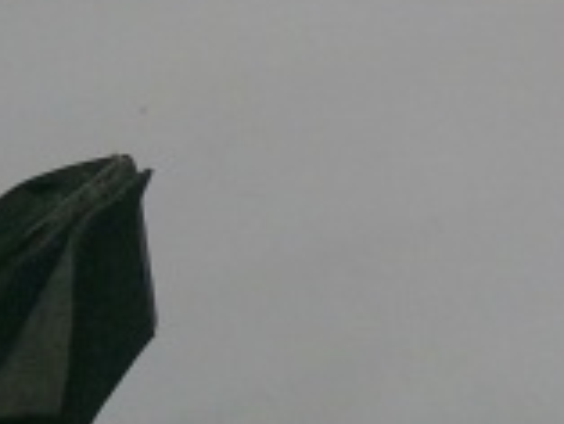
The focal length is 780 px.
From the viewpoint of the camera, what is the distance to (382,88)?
305 millimetres

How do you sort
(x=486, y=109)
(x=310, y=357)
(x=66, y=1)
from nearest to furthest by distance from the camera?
(x=310, y=357)
(x=486, y=109)
(x=66, y=1)

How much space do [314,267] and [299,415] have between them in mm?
49

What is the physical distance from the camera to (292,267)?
0.773 feet

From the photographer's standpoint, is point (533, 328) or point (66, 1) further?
point (66, 1)

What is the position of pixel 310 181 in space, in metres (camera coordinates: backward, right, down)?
(-0.263, 0.010, -0.010)

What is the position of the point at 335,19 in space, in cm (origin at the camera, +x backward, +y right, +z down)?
(-34.4, 2.4, -8.5)

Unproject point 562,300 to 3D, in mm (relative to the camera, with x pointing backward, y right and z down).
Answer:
(-224, 83, 27)

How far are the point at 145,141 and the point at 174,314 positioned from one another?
3.05 inches

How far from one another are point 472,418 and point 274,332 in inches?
2.26

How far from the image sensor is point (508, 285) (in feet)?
0.748

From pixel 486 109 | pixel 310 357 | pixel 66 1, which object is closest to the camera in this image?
pixel 310 357

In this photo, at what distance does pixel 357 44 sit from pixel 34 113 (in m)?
0.126

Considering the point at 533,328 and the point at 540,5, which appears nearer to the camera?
the point at 533,328

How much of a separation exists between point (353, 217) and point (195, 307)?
0.057 meters

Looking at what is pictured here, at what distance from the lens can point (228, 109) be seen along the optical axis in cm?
29.4

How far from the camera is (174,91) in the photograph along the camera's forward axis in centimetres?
30.1

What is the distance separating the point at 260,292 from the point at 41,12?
0.588 feet

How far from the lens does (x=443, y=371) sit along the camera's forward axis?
20.7 centimetres

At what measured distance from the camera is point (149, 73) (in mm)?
310

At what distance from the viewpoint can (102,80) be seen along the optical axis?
305mm

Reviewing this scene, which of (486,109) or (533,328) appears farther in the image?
(486,109)

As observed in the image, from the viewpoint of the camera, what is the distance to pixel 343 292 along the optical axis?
0.749 ft
